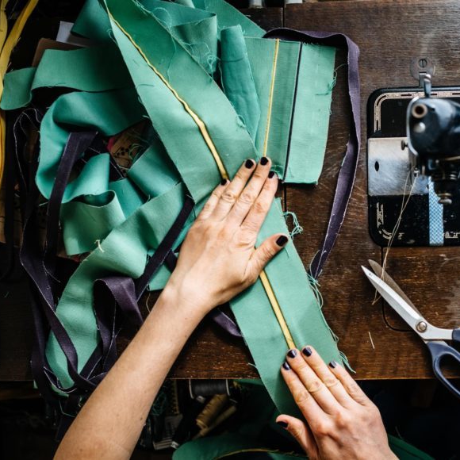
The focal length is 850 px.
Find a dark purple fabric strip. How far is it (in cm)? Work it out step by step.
Pixel: (353, 135)
Edge pixels: (320, 275), (331, 32)
Apparent size = √((331 − 320)² + (275 − 32)²) = 243 px
Real size ≈ 27.2 cm
Depth = focal length × real size ÷ apparent size = 850 × 27.2 ÷ 243 = 95.1 cm
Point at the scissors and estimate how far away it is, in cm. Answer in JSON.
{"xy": [448, 335], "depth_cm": 93.2}
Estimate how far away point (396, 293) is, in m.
0.94
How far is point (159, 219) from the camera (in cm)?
93.4
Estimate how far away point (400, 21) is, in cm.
97.3
